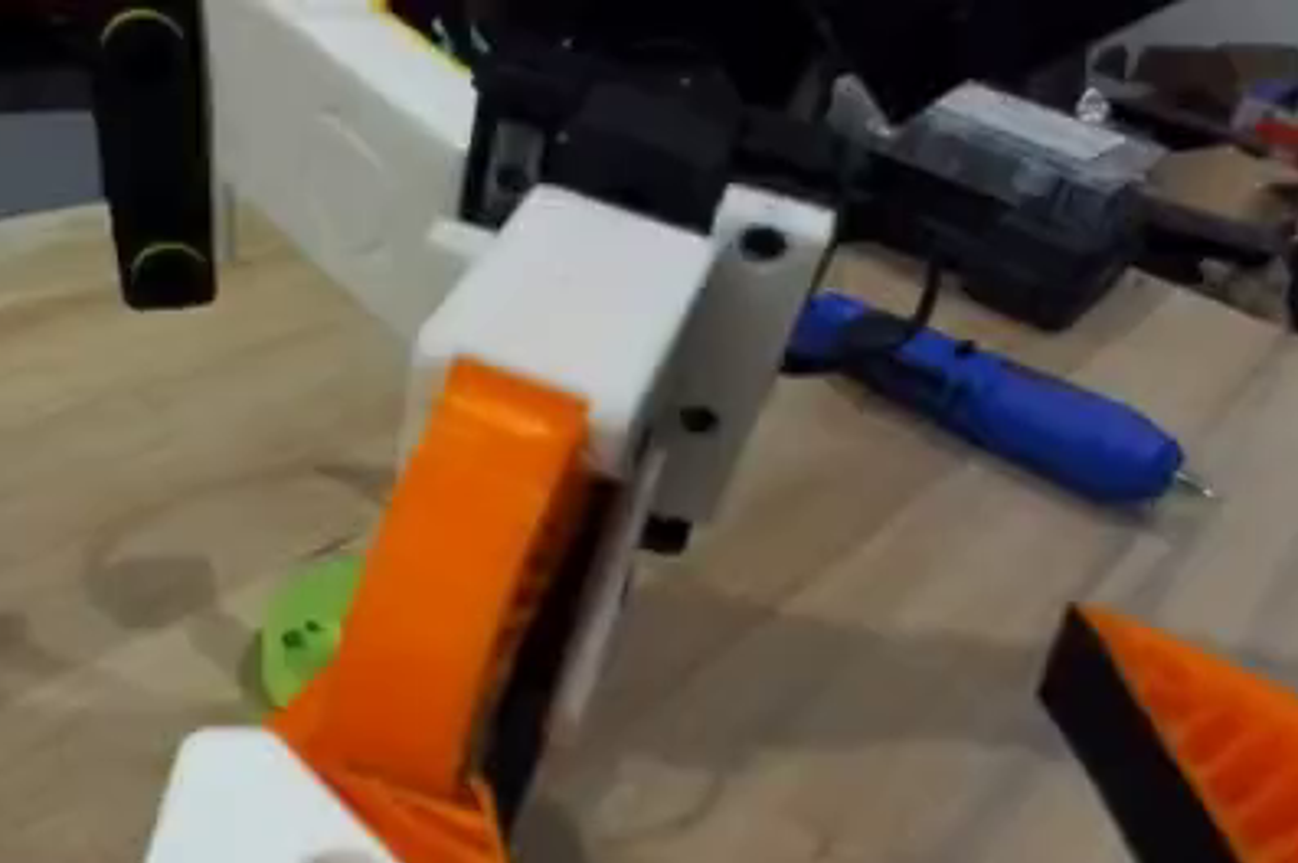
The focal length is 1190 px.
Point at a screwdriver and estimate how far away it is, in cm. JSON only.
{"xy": [1024, 413], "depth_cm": 59.6}
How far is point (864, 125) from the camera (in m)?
0.81
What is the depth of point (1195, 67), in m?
1.71
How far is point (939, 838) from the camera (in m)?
0.40
